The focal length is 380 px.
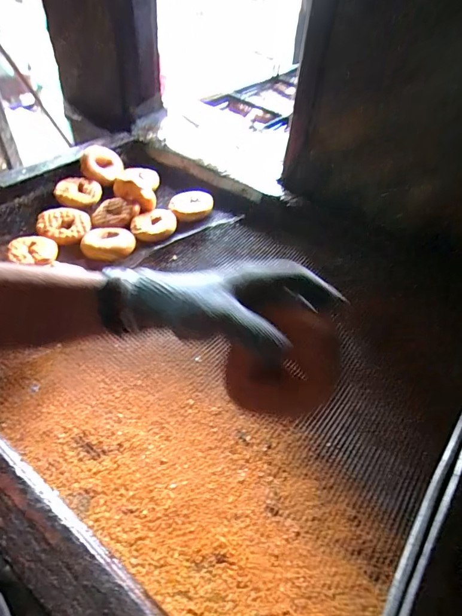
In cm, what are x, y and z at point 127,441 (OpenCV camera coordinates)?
(-17.2, 22.0, 62.3)

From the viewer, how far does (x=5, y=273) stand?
1.077 feet

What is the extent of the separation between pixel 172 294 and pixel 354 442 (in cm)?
52.9

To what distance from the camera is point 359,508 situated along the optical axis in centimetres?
62.9

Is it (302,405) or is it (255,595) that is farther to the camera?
(255,595)

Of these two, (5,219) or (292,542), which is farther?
(5,219)

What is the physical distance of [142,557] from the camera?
0.491m

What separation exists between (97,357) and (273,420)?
0.367 m

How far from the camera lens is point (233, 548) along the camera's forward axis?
1.750 ft

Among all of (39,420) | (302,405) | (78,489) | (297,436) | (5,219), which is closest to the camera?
(302,405)

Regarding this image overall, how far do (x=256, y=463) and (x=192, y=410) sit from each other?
14.9 cm

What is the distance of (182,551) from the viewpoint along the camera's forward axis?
0.511m

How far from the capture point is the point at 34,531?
0.373 metres

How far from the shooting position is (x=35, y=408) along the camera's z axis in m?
0.631

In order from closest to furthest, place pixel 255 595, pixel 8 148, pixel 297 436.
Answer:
pixel 255 595 → pixel 297 436 → pixel 8 148

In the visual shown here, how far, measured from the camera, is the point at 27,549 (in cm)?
36.4

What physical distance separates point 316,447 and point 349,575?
0.662 feet

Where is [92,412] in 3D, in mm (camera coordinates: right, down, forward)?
(-240, 182, 652)

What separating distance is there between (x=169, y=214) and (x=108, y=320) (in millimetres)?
590

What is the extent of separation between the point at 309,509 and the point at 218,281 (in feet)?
1.583

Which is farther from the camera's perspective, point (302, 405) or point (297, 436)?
point (297, 436)

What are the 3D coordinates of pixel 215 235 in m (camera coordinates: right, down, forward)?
(-0.037, -0.169, 0.875)

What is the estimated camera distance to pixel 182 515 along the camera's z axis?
55.2cm
